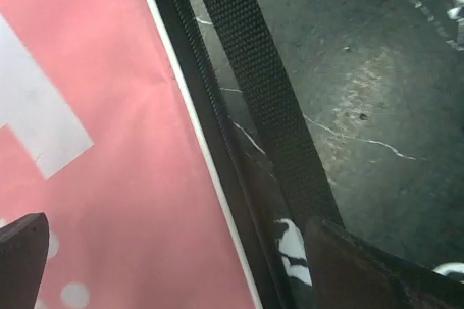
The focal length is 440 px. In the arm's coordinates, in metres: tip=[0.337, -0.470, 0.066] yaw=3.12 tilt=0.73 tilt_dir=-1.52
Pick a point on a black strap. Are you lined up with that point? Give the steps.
Black strap: pixel (251, 27)
Spot straight below the gripper: (180, 209)
Offset right in the image ≈ 0.026 m
Offset up in the image ≈ 0.071 m
Image right, in the arm's axes = (cos(yaw), sin(yaw)) = (cos(3.12), sin(3.12)) = (-1.000, 0.022)
Image up, in the arm's axes = (-sin(yaw), cos(yaw)) = (-0.022, -1.000)
Move = offset right × image right + offset up × image up = 0.026 × (-1.000, 0.022) + 0.071 × (-0.022, -1.000) = (-0.028, -0.070) m
Goal = tip + move = (0.337, -0.470) + (-0.028, -0.070) = (0.309, -0.540) m
Length of the move = √((-0.028)² + (-0.070)²) = 0.075 m
Lined up (within 0.02 m)? 0.075 ≥ 0.02, so no
